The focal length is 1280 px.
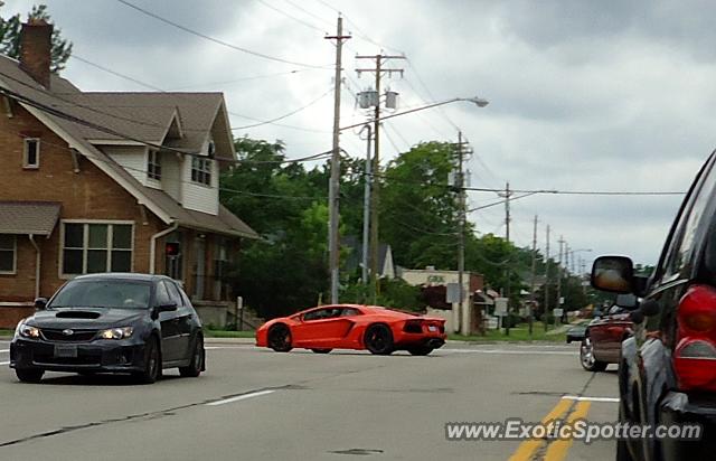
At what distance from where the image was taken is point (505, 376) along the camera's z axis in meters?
21.5

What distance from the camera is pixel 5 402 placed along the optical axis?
14227 mm

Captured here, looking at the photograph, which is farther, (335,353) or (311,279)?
(311,279)

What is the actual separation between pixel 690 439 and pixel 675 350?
40 cm

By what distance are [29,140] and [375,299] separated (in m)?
15.8

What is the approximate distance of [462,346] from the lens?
142 feet

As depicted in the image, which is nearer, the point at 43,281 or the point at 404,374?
the point at 404,374

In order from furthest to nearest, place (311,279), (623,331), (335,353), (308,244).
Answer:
1. (308,244)
2. (311,279)
3. (335,353)
4. (623,331)

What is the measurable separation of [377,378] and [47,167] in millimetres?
27732

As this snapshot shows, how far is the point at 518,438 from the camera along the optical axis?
465 inches

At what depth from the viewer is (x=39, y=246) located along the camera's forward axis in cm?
4475

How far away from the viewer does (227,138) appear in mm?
51125

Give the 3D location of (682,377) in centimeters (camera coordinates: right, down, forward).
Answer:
(124, 56, 491)

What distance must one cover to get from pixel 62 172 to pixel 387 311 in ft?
60.3

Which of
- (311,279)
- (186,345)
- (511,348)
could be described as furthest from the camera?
(311,279)

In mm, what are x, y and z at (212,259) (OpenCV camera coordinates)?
(-5809, 1135, 51125)

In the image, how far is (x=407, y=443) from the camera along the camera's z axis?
36.6 feet

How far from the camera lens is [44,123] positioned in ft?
144

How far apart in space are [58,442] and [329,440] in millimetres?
2312

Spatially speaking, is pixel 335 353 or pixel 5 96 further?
pixel 5 96

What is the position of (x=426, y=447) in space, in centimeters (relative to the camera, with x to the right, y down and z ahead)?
(59, 184, 1093)

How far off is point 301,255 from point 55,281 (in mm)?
11982

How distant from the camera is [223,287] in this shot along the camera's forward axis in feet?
171
